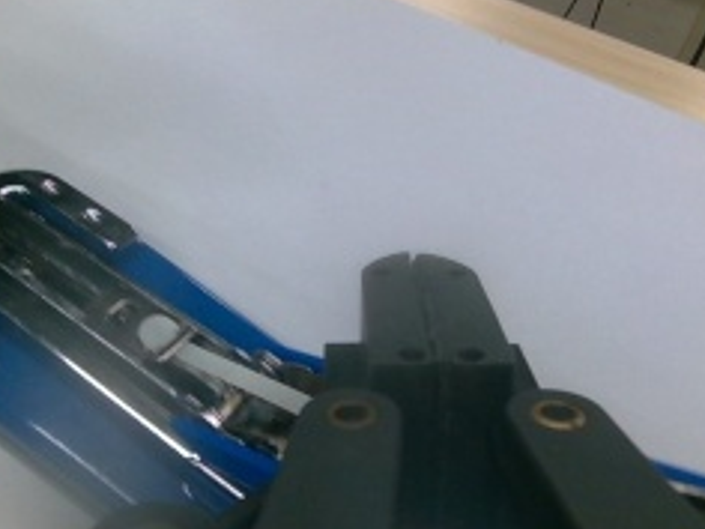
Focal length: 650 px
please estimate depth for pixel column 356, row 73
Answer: about 26.7 cm
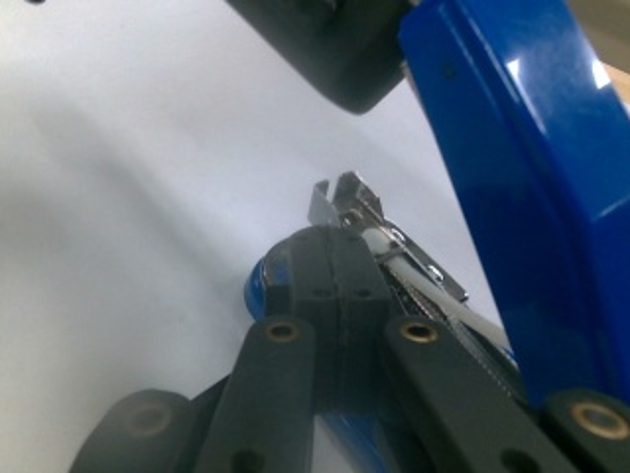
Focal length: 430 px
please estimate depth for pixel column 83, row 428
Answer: about 10.7 cm
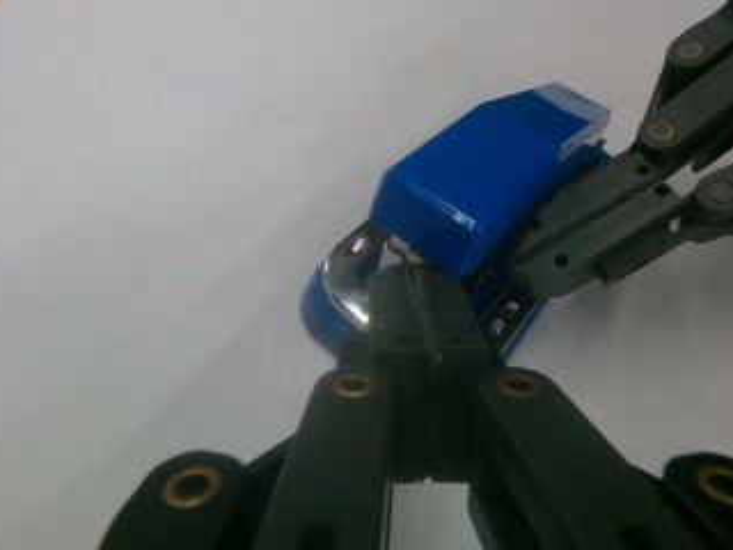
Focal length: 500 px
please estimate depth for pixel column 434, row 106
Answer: about 21.8 cm
